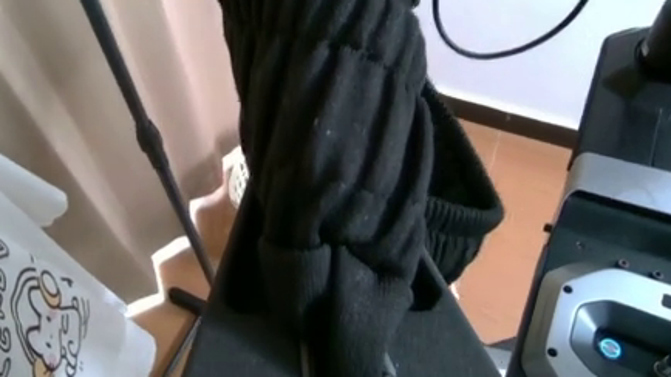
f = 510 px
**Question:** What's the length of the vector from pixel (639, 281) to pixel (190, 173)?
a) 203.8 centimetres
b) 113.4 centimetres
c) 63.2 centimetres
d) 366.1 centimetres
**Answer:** b) 113.4 centimetres

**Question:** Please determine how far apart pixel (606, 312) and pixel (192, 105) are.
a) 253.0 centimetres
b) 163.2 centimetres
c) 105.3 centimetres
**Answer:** c) 105.3 centimetres

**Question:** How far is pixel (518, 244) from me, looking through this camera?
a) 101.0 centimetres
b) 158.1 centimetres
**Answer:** b) 158.1 centimetres

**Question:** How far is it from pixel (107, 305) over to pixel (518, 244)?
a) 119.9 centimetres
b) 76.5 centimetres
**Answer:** a) 119.9 centimetres

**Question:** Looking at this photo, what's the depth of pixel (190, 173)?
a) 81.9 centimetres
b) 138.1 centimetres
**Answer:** b) 138.1 centimetres

